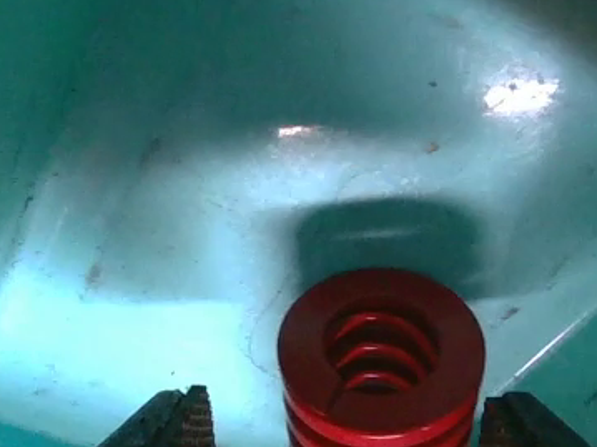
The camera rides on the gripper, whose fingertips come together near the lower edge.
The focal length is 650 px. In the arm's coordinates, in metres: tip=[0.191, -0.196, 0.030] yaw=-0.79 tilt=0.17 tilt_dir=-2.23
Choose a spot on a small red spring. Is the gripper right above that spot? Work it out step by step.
Small red spring: at (379, 344)
Spot straight below the gripper: (353, 426)
Error right in the picture ~ 0.005 m
Error up in the picture ~ 0.005 m
Picture right, in the arm's axes = (cos(yaw), sin(yaw)) = (cos(-0.79), sin(-0.79)) = (0.704, -0.710)
Picture up, in the arm's axes = (-sin(yaw), cos(yaw)) = (0.710, 0.704)
Move = error right * picture right + error up * picture up = 0.005 * (0.704, -0.710) + 0.005 * (0.710, 0.704) = (0.007, 0.000) m
Goal = tip + move = (0.191, -0.196) + (0.007, 0.000) = (0.198, -0.196) m
Distance to move = sqrt(0.007**2 + 0.000**2) = 0.007 m
Lined up (within 0.02 m)? 0.007 < 0.02, so yes
